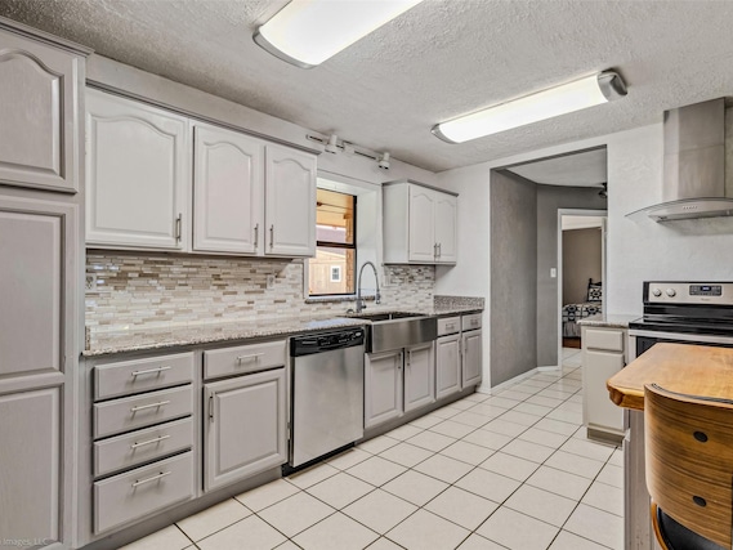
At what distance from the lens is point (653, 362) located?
1.46 m

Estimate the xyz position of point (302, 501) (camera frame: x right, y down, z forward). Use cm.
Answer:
(-35, 125, 222)

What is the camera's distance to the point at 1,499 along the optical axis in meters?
1.55

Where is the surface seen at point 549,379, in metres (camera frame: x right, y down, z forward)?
(2.23, 1.27, 4.83)

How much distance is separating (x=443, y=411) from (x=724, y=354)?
245 centimetres

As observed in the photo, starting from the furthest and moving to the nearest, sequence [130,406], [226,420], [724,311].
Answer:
[724,311], [226,420], [130,406]

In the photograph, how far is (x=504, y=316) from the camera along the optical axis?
4.49m

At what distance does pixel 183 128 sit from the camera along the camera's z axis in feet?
7.67

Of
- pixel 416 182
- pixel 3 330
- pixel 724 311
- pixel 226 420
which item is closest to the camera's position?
pixel 3 330

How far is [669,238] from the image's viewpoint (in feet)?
10.5

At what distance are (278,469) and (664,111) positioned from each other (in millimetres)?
3753

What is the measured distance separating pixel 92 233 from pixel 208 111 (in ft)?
3.99

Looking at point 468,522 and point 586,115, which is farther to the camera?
point 586,115

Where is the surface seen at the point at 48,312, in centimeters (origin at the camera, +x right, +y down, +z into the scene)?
(-130, 15, 166)

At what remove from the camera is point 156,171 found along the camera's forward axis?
7.31 feet

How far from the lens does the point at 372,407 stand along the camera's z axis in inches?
120

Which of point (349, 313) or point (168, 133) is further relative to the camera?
point (349, 313)

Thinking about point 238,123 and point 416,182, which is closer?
point 238,123

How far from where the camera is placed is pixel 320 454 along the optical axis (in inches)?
103

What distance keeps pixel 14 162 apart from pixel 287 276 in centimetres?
185

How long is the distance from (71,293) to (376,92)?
2102 mm

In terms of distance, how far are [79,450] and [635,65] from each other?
349cm

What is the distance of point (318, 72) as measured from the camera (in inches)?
96.5
